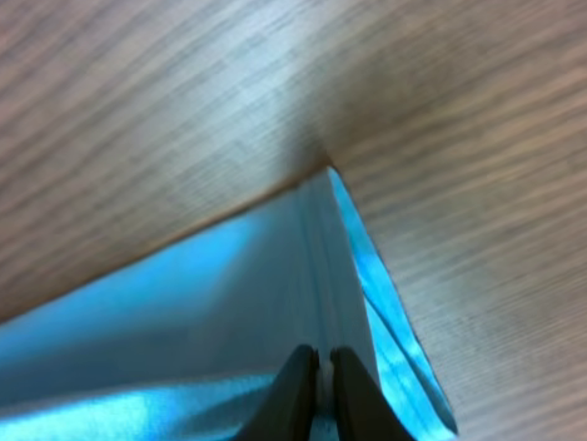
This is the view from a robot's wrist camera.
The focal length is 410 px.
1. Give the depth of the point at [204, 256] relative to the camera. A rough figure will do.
0.20 metres
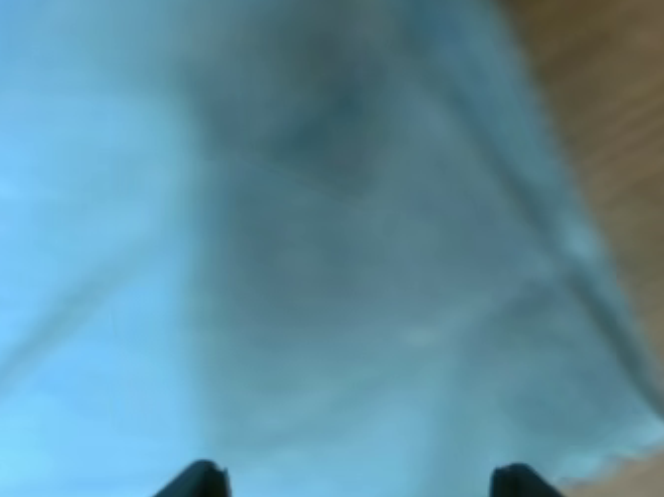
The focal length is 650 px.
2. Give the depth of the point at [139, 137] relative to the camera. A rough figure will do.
0.13 metres
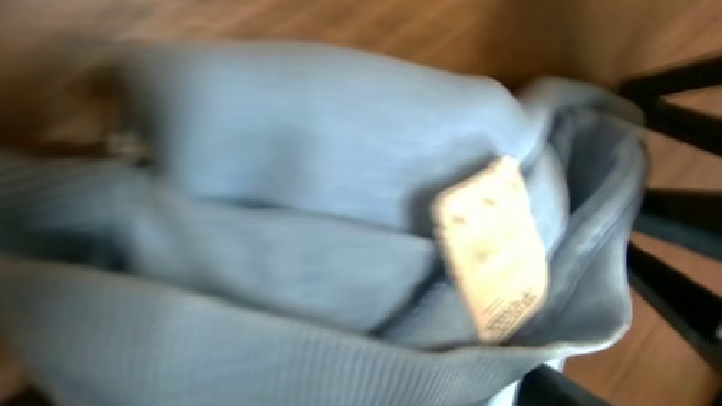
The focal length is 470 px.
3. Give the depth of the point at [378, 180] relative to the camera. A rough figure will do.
0.09 metres
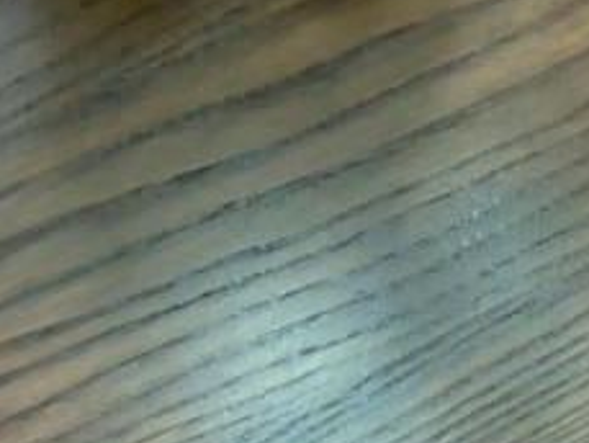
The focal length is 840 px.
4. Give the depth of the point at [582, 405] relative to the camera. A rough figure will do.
0.18 metres
